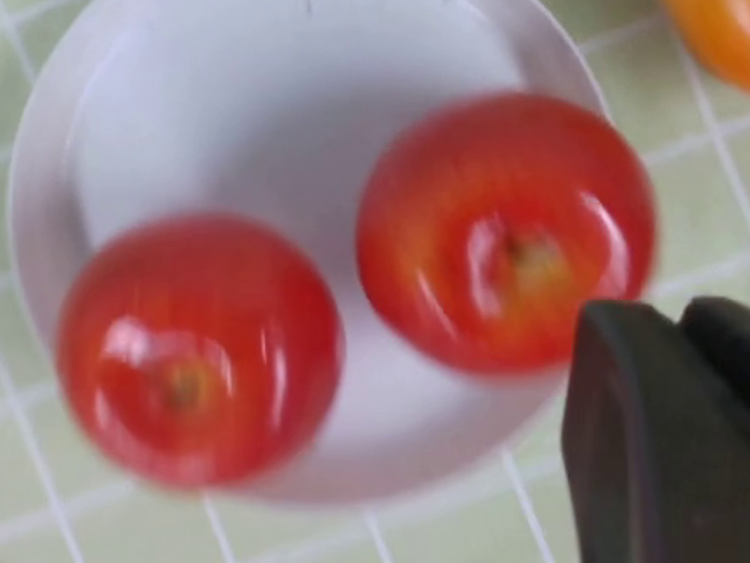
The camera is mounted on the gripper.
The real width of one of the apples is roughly 7.6 centimeters.
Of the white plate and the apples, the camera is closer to the apples.
